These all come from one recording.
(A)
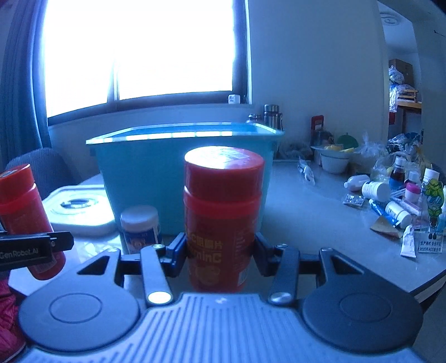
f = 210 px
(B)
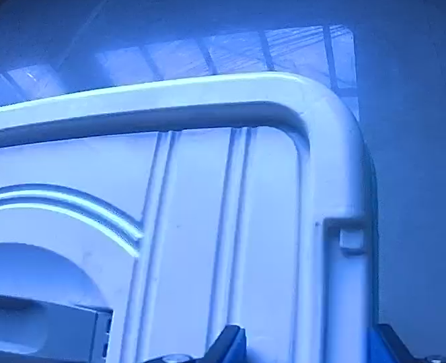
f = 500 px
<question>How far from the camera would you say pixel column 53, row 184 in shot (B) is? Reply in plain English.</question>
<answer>Relative to the camera, pixel column 53, row 184 in shot (B) sits at a depth of 8.3 inches.</answer>
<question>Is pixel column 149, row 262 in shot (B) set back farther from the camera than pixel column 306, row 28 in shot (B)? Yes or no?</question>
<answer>no</answer>
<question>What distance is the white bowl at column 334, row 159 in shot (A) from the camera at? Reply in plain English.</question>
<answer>The range from the camera to the white bowl at column 334, row 159 in shot (A) is 24.7 inches.</answer>
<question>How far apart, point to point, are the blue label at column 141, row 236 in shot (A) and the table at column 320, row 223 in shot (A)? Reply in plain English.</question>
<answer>Taking depth into account, the blue label at column 141, row 236 in shot (A) and the table at column 320, row 223 in shot (A) are 12.0 inches apart.</answer>
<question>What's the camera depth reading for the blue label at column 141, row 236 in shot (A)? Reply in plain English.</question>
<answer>Relative to the camera, the blue label at column 141, row 236 in shot (A) sits at a depth of 8.1 inches.</answer>
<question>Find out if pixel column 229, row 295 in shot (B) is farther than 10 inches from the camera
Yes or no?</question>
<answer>no</answer>
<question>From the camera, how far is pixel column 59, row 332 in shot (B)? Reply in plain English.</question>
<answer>The range from the camera to pixel column 59, row 332 in shot (B) is 6.8 inches.</answer>
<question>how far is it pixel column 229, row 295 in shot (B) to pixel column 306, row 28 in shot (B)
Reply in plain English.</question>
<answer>The Euclidean distance from pixel column 229, row 295 in shot (B) to pixel column 306, row 28 in shot (B) measures 13.7 inches.</answer>
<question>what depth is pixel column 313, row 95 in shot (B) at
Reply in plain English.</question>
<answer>Relative to the camera, pixel column 313, row 95 in shot (B) sits at a depth of 7.0 inches.</answer>
